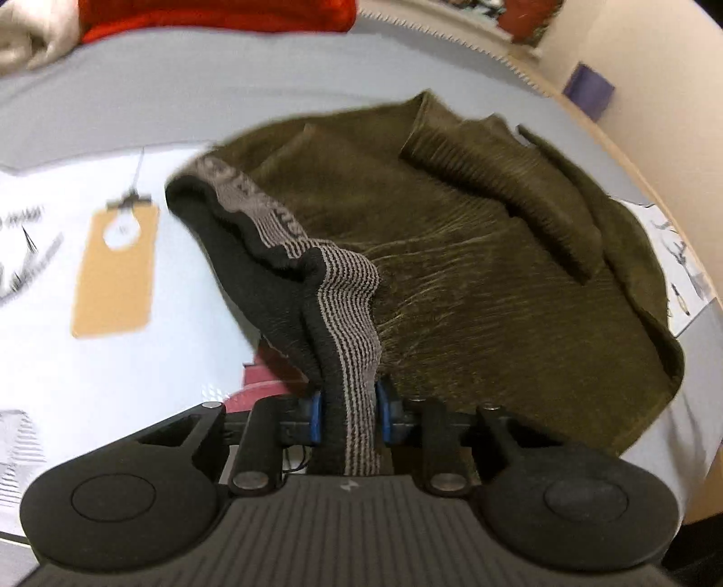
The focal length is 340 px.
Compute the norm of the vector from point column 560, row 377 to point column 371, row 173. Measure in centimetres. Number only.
24.5
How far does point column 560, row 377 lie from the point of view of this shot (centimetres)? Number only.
24.9
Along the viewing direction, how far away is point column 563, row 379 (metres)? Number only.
0.249
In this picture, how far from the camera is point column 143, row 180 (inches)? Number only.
9.5
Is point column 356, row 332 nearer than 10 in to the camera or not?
yes
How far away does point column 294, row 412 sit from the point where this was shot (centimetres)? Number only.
10.3
